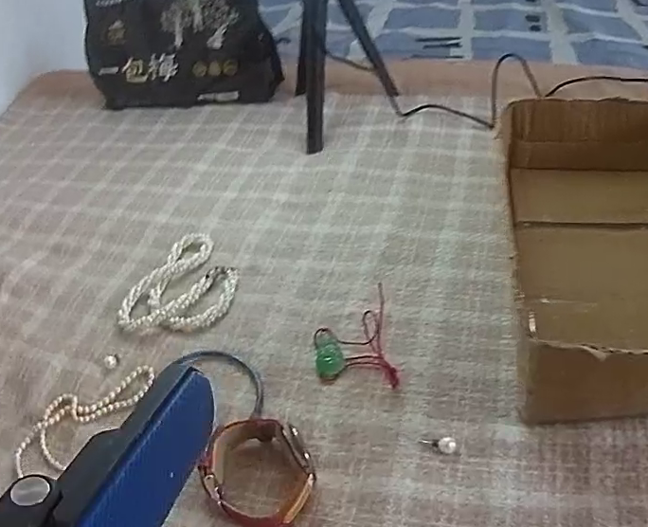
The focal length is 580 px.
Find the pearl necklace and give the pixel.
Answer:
(180, 286)

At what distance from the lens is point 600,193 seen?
16.27 inches

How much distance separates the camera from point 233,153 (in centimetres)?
55.1

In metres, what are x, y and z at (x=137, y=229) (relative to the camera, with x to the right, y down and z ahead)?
(-0.157, -0.025, 0.471)

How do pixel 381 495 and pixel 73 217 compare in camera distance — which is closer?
pixel 381 495

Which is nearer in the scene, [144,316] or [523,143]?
[144,316]

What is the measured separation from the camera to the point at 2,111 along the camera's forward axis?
0.73 m

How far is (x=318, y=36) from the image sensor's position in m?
0.52

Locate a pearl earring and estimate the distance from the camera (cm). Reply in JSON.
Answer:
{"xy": [442, 445], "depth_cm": 28.4}

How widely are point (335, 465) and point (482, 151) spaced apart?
12.66 inches

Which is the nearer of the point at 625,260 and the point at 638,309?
the point at 638,309

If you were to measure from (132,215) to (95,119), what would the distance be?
0.24 meters

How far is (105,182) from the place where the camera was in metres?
0.54

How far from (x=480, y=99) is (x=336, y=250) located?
27.0 cm

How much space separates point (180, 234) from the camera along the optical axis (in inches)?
18.05

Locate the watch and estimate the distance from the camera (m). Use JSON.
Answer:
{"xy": [261, 476], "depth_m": 0.289}

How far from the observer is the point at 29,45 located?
0.75m

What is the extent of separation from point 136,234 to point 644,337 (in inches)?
15.10

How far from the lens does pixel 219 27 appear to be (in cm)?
59.7

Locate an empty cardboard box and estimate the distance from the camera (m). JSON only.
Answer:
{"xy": [644, 400], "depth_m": 0.253}

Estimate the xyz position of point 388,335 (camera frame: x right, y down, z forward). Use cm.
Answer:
(3.8, 4.3, 34.7)
